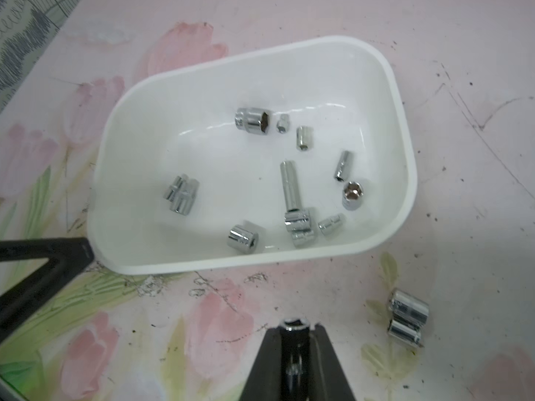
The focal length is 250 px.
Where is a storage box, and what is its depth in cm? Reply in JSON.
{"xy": [228, 173], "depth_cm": 25.5}
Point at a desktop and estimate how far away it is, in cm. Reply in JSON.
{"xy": [516, 173], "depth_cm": 20.8}
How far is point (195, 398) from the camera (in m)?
0.202
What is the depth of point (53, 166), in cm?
30.6
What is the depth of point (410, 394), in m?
0.178
